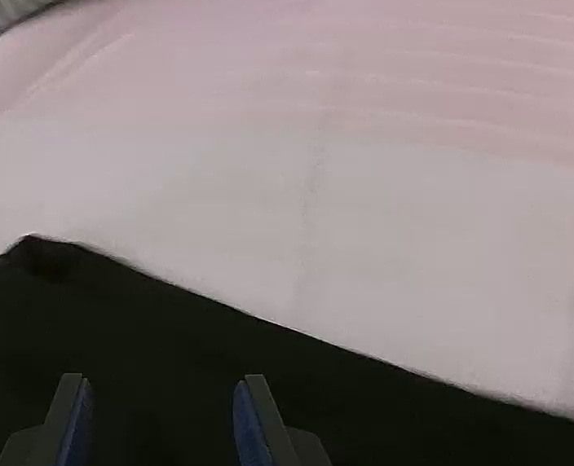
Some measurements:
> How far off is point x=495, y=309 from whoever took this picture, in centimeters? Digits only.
14.4
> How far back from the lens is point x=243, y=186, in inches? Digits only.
7.5
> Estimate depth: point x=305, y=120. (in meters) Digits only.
0.194
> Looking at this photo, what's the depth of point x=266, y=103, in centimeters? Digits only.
20.4
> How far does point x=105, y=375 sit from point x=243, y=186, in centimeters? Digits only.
8.6
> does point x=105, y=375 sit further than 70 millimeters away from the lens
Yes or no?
Yes.
